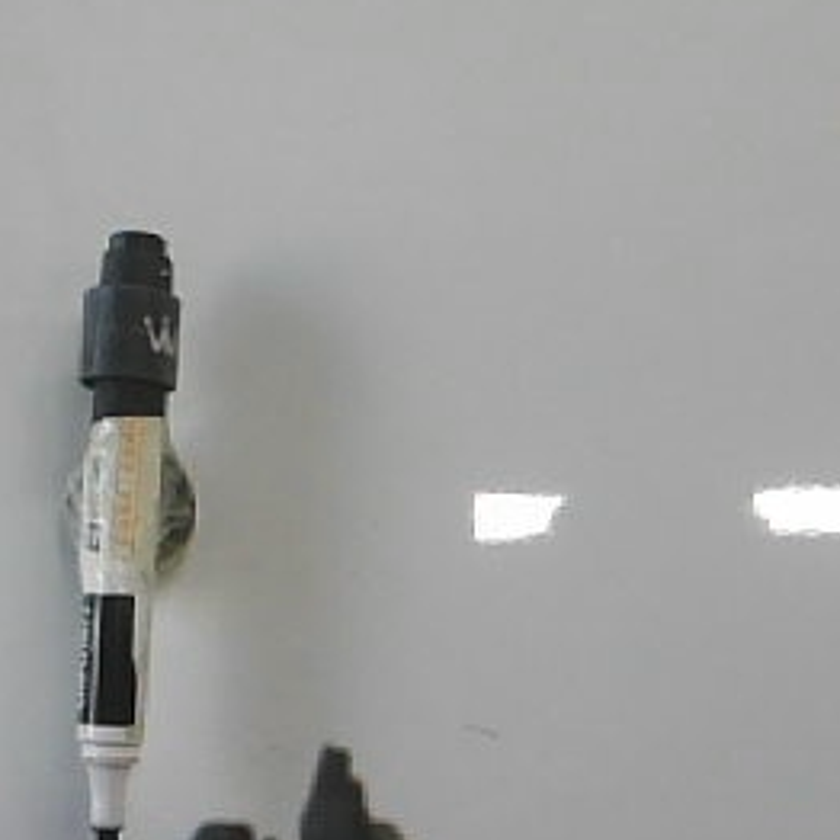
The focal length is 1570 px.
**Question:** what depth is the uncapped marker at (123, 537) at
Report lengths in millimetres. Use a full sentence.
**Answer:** From the viewpoint of this photo, the uncapped marker at (123, 537) is 339mm away.

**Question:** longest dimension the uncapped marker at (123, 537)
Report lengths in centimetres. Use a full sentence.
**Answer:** The span of the uncapped marker at (123, 537) along its longest direction is 13.0cm.

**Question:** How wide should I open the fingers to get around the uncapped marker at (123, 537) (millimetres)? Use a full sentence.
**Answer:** The breadth of the uncapped marker at (123, 537) is about 17mm.

